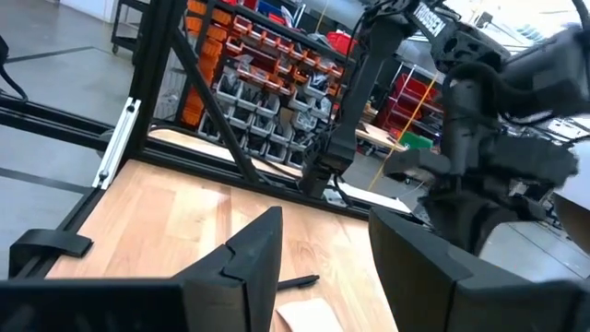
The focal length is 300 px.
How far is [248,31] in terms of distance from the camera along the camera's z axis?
6.375 ft

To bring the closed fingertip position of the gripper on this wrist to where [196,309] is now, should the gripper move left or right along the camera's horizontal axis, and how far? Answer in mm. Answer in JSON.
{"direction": "left", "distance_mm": 24}

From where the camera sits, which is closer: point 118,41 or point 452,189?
point 452,189

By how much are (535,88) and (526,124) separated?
3.5 centimetres

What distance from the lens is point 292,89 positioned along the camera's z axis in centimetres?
210.3

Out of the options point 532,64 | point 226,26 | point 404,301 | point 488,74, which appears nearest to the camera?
point 404,301

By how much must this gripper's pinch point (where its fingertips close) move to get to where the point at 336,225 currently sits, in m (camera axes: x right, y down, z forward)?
(0.073, 0.101, 0.505)

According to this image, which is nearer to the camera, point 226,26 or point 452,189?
point 452,189

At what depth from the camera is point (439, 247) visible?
71 millimetres

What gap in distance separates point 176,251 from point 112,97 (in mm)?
2843

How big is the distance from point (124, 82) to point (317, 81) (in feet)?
7.420

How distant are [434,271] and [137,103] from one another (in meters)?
0.508

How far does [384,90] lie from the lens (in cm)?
491.9

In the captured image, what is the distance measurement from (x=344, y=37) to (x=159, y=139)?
187.6 centimetres

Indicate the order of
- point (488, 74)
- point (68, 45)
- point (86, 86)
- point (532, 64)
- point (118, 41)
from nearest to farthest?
point (532, 64) → point (488, 74) → point (86, 86) → point (68, 45) → point (118, 41)

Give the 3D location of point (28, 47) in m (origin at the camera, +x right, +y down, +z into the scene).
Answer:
(-2.528, -1.131, 2.787)

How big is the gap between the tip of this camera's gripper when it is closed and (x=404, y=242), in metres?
0.038

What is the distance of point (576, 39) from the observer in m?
0.242

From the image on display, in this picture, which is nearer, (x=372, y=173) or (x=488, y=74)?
(x=488, y=74)

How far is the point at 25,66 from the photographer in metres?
2.488

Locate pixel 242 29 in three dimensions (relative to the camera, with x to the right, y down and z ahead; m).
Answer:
(-0.348, -0.899, 1.943)

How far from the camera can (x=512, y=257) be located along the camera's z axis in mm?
3306

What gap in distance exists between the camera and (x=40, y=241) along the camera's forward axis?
29.8 centimetres

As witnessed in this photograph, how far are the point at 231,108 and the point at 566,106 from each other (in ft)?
6.323

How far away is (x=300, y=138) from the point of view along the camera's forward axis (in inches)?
89.48

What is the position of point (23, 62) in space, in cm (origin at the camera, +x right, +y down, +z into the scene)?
(-236.6, -91.3, 256.4)

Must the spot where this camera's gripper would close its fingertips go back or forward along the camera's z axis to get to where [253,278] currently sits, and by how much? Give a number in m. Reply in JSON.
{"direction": "back", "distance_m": 0.043}
